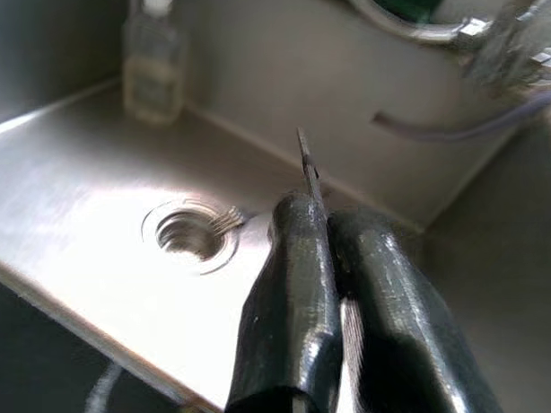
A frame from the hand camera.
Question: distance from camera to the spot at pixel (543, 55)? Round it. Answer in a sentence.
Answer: From where the picture was taken, the spot at pixel (543, 55) is about 11 inches away.

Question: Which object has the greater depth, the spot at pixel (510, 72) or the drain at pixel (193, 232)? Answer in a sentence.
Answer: Checking the spot at pixel (510, 72) against the drain at pixel (193, 232), the farther from the camera turns out to be the drain at pixel (193, 232).

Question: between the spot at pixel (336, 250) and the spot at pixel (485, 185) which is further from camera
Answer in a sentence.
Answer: Measured from the camera, the farther of the spot at pixel (336, 250) and the spot at pixel (485, 185) is the spot at pixel (485, 185).

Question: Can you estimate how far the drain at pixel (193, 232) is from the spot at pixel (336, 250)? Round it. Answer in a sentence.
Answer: The spot at pixel (336, 250) and the drain at pixel (193, 232) sit about 15 inches from each other.

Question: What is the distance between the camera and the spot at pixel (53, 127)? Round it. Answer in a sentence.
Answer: Looking through the camera, the spot at pixel (53, 127) is about 18 inches away.

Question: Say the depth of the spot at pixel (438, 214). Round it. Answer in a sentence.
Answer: The spot at pixel (438, 214) is at a depth of 19 inches.

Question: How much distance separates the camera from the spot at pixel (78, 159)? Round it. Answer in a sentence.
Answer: The spot at pixel (78, 159) is at a depth of 17 inches.

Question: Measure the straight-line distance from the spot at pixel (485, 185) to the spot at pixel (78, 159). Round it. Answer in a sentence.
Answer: The distance of the spot at pixel (485, 185) from the spot at pixel (78, 159) is about 18 inches.

